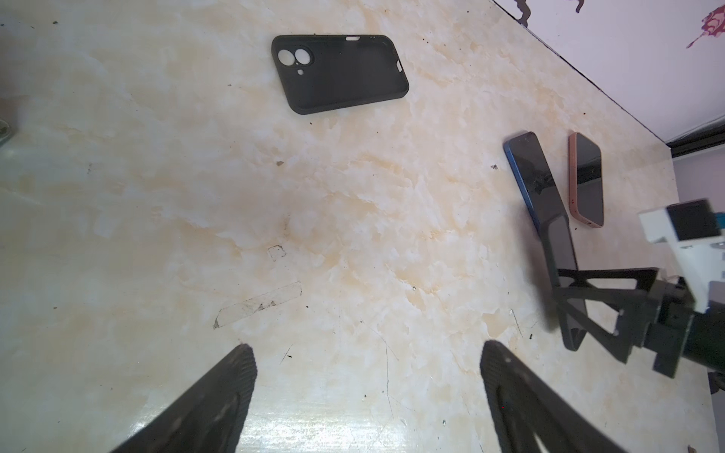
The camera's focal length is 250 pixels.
- Please work out how wide the dark phone case at (351, 71) is.
- I'd put it at 8.2 centimeters.
- What's the range from the camera to the dark phone case at (351, 71)?
- Close to 28.5 centimeters.
